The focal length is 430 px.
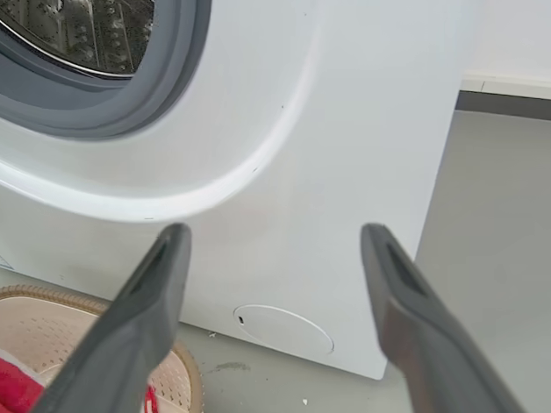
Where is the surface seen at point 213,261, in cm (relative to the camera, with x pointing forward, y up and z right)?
(40.5, -5.2, -5.9)

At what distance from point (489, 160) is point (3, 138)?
2.424 feet

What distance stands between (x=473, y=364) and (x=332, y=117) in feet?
0.624

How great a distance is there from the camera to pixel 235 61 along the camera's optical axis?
26.4cm

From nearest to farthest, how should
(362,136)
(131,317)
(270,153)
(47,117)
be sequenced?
1. (131,317)
2. (362,136)
3. (270,153)
4. (47,117)

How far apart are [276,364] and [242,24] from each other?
426mm

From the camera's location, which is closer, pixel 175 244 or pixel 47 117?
pixel 175 244

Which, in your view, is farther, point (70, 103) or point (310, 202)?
point (70, 103)

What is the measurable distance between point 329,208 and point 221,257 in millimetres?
136

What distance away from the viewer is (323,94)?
237 mm

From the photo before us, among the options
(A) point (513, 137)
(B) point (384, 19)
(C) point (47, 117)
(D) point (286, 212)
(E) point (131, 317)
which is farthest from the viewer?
(A) point (513, 137)

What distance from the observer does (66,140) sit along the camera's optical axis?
0.380 m

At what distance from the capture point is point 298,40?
0.768 ft

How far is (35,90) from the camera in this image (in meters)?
0.385

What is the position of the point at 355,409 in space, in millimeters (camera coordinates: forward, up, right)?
(496, -237, 93)

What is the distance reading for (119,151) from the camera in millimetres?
366

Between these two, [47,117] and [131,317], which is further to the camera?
[47,117]

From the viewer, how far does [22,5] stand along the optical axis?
0.447 metres

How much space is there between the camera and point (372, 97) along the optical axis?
9.02 inches

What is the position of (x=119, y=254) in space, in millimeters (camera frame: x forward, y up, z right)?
(462, -52, -170)

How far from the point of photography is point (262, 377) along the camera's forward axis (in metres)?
0.533

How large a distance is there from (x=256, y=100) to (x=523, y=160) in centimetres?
66.0

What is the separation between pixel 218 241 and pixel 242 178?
0.085 metres
